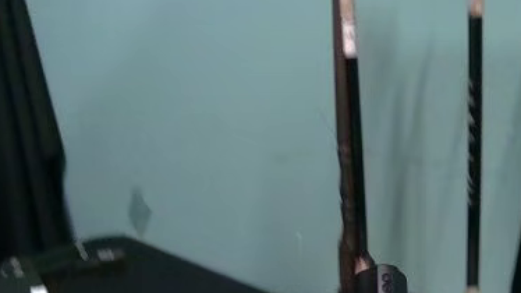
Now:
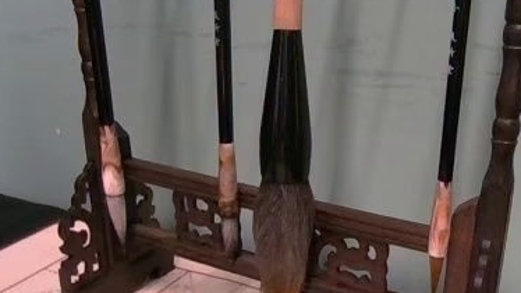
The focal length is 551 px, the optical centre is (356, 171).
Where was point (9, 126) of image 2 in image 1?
[259, 228]
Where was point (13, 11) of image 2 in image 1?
[270, 137]
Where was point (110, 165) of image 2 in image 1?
out of view
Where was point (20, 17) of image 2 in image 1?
[275, 141]
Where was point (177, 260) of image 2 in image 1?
out of view
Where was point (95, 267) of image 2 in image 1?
out of view
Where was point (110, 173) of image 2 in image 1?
out of view
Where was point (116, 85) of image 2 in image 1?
hidden
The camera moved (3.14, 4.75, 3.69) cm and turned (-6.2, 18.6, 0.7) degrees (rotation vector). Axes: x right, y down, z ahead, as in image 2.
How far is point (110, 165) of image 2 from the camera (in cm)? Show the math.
Same point in image 1: out of view, so can't triangulate
Estimated depth: about 32.9 cm
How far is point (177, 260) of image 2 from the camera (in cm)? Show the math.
Same point in image 1: out of view, so can't triangulate
Estimated depth: about 44.0 cm
